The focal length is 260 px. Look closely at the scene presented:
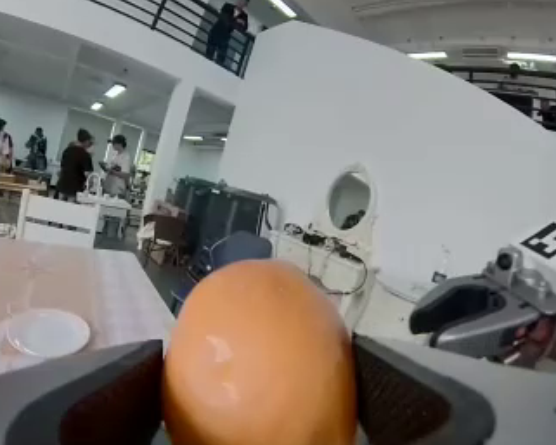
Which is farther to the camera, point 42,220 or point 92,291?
point 42,220

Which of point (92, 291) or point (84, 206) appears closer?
point (92, 291)

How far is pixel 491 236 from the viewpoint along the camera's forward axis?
1.741m

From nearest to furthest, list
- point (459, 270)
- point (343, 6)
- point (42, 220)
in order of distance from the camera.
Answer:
point (42, 220), point (459, 270), point (343, 6)

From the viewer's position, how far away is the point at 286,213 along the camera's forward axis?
302.4 centimetres

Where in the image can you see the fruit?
(257, 385)

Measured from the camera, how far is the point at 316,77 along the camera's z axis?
2946 millimetres

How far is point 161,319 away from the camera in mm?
566

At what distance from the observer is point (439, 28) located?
5159 millimetres

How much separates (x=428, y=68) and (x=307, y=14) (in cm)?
383.6

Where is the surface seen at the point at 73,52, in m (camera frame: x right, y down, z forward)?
(-2.939, -2.473, 2.751)

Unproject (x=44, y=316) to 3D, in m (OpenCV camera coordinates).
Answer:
(-0.461, 0.191, 0.395)

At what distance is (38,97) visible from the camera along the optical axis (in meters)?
4.388

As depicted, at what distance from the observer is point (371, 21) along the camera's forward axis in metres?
5.807

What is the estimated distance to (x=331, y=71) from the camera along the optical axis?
2.800 metres

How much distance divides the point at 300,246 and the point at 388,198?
0.921 meters

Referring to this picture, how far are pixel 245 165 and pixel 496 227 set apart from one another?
296.5 cm

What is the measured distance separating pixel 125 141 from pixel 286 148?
261.9cm
